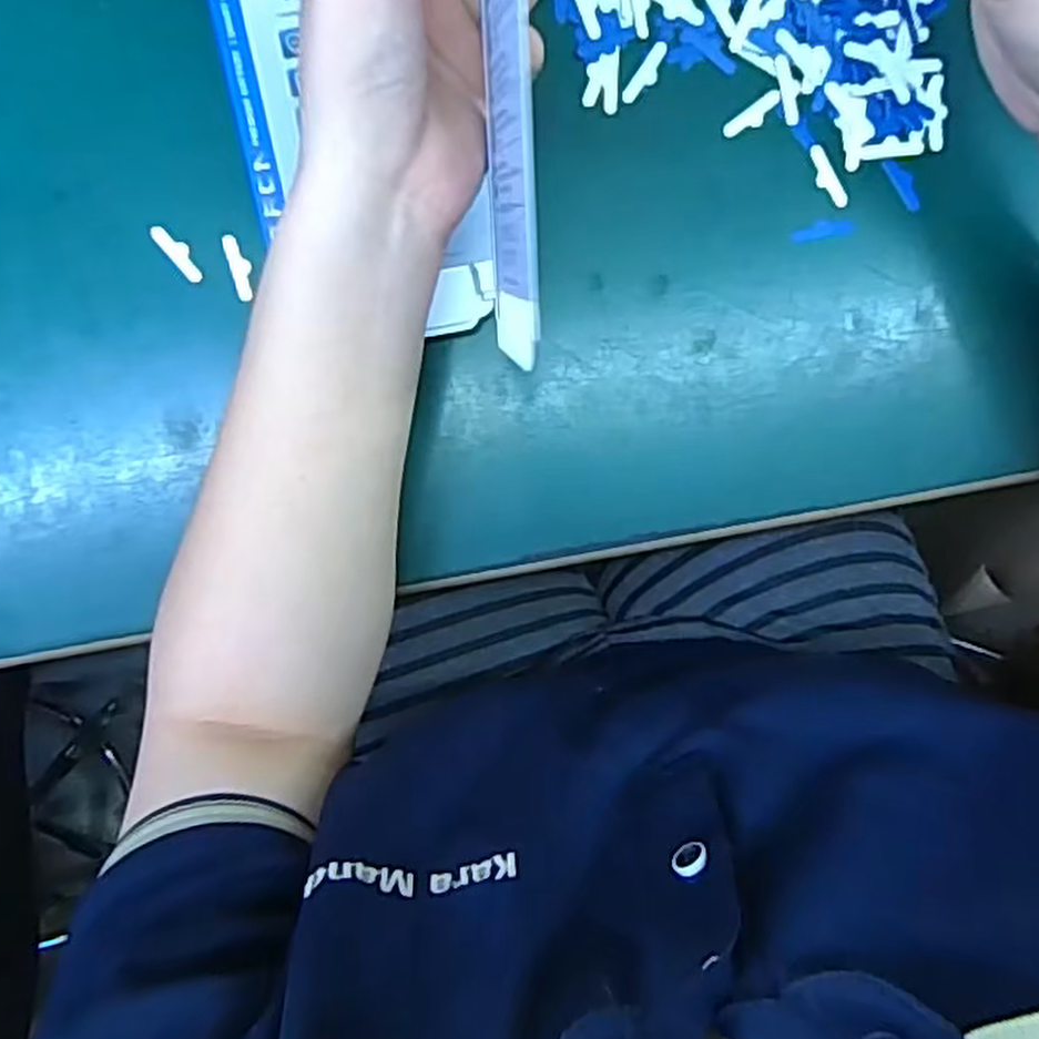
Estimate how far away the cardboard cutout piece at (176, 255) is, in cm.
35.9
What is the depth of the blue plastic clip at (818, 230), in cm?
36.4
